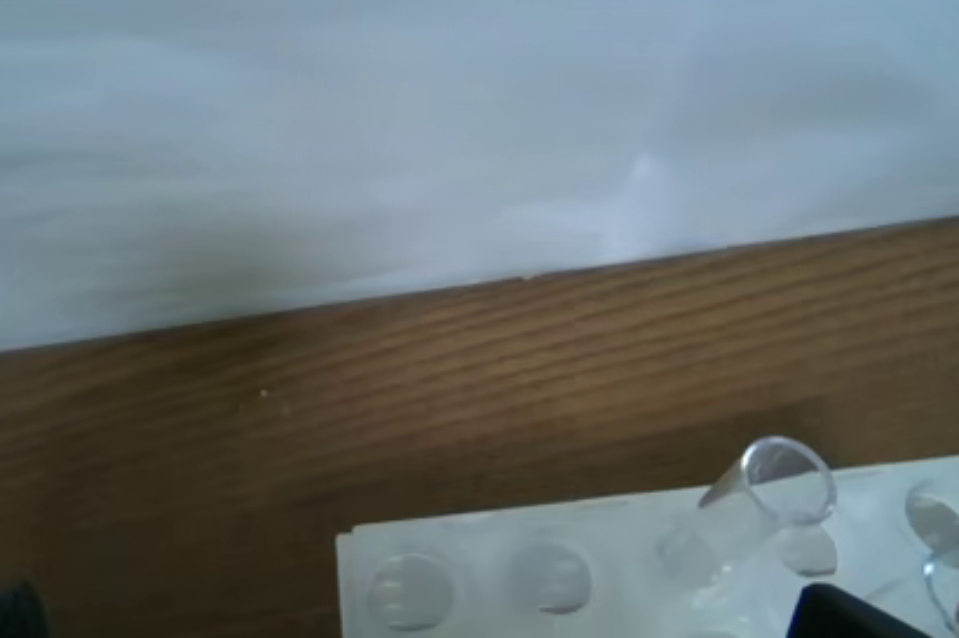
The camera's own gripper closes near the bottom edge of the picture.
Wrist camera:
Input: Tell me whether the test tube @ (737, 505) sits left of the fingers. Answer yes or no.
Output: no
Input: Report the distance the test tube @ (737, 505) lies ahead of the fingertips along the gripper's heading. [centimeters] Just the number.
Output: 6.3
